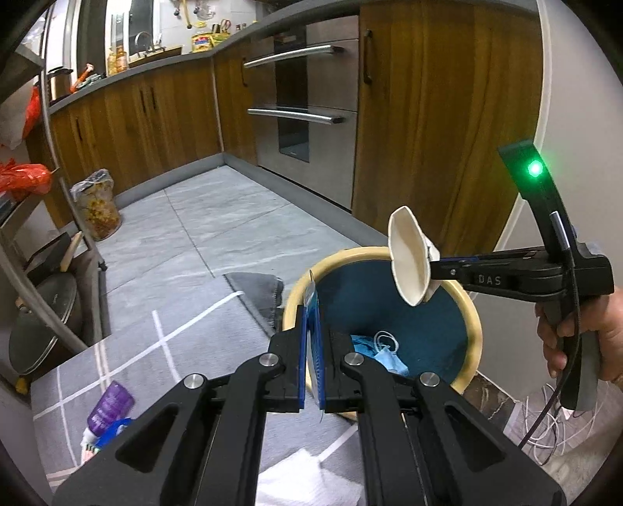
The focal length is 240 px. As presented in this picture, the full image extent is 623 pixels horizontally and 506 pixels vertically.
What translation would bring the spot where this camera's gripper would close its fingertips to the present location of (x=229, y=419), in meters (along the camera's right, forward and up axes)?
(-0.020, -0.081, -0.008)

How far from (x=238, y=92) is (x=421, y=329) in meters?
1.192

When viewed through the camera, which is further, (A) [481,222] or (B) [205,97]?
(B) [205,97]

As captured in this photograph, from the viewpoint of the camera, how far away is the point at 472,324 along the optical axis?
25.4 cm

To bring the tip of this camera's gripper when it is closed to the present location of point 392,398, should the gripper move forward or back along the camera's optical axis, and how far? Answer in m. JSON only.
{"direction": "back", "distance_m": 0.074}

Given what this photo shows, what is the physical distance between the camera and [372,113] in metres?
0.505

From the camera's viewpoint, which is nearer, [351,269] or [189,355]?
[189,355]

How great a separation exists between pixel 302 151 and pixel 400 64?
0.479 metres

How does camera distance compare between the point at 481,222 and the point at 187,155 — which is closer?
the point at 481,222

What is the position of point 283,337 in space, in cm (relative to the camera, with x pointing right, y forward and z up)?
(-1.0, 9.5, -3.4)

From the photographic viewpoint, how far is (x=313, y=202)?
894 millimetres

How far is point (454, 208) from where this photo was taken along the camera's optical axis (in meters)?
0.455

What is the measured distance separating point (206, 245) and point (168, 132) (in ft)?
2.765

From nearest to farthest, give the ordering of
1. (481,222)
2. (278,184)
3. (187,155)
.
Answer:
(481,222)
(278,184)
(187,155)

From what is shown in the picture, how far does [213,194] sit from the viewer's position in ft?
3.701

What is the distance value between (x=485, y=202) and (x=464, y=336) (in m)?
0.296

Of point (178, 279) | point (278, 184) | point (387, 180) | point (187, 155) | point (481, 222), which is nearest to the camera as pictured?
point (481, 222)

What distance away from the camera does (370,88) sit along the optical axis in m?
0.466

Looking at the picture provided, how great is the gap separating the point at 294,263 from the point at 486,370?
0.630m

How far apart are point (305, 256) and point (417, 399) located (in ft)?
2.300

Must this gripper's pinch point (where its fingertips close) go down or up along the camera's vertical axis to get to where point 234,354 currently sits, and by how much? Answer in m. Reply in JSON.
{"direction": "down", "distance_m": 0.089}

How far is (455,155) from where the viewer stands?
398 millimetres

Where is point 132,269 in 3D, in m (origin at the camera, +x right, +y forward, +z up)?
(-0.657, 0.720, -0.054)

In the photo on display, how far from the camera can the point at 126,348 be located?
0.260 meters

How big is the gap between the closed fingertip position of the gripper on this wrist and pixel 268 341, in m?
0.178

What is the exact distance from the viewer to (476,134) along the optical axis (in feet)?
1.104

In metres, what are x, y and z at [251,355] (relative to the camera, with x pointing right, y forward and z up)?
(-0.070, 0.269, -0.122)
